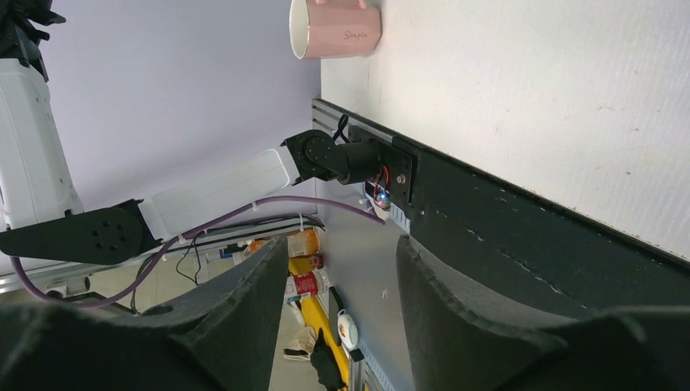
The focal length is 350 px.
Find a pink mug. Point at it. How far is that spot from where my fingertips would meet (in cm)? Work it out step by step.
Where the fingertips would meet: pixel (342, 240), depth ≈ 14.9 cm
Pink mug: pixel (334, 24), depth ≈ 43.8 cm
Forward = object depth - fingertip depth = 43.8 - 14.9 = 28.9 cm
Right of the fingertips ≈ -1.3 cm
Down from the fingertips ≈ -23.5 cm
Straight-line distance = √(forward² + right² + down²) = √(28.9² + (-1.3)² + (-23.5)²) = 37.3 cm
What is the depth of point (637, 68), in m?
0.221
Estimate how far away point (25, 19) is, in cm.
38.4
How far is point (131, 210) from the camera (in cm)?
39.4
